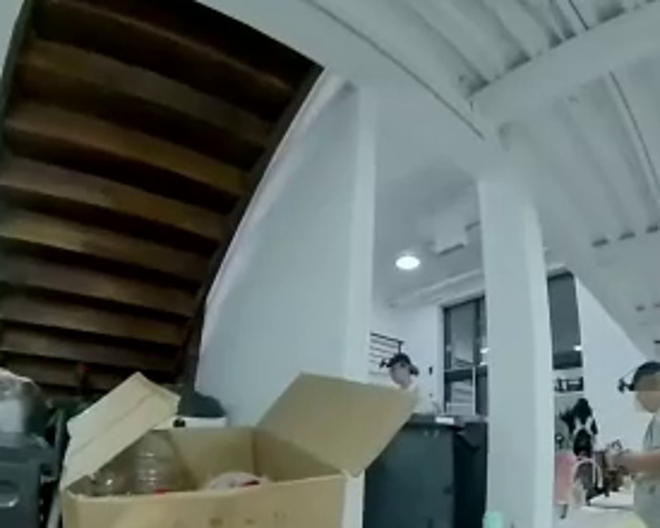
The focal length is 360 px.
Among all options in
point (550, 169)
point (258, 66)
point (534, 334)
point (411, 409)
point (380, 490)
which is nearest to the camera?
point (411, 409)

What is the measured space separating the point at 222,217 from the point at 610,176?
7.766 feet

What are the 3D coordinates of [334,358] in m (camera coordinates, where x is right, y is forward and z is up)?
(0.013, 1.109, -0.292)

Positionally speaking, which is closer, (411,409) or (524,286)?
(411,409)

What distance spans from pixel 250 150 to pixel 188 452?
1.396 meters

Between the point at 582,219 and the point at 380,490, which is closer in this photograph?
the point at 380,490

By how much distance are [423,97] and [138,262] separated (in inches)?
62.16

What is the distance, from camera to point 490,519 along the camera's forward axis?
83.1 centimetres

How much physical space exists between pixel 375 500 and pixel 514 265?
1.232m

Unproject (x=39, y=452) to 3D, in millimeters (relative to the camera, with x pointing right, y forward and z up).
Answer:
(-559, 521, -303)

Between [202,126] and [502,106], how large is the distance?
1348 mm

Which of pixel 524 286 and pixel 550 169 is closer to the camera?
pixel 524 286

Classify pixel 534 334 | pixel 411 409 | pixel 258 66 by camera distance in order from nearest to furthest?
1. pixel 411 409
2. pixel 534 334
3. pixel 258 66

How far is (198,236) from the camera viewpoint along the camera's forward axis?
1943 mm

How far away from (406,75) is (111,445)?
1.610 m

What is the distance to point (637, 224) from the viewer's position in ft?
7.725

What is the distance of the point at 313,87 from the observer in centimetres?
168.7

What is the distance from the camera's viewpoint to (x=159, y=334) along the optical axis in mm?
2196

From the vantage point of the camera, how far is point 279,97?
1.717 meters

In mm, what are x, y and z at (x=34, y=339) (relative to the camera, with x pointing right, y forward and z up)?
(-1835, 1922, -332)

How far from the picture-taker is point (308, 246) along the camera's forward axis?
4.887ft

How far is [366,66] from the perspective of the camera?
4.886ft

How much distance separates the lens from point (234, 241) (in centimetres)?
208.2
